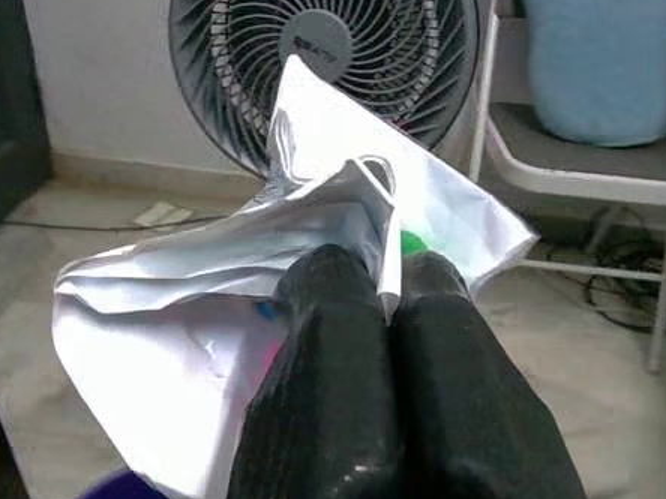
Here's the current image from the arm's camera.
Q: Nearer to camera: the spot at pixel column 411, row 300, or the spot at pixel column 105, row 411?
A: the spot at pixel column 411, row 300
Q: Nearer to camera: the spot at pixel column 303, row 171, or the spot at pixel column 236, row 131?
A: the spot at pixel column 303, row 171
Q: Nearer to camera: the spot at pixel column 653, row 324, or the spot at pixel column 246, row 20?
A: the spot at pixel column 246, row 20
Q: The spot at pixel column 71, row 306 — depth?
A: 11.8cm
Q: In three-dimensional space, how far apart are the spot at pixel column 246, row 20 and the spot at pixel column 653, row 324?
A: 109.1cm
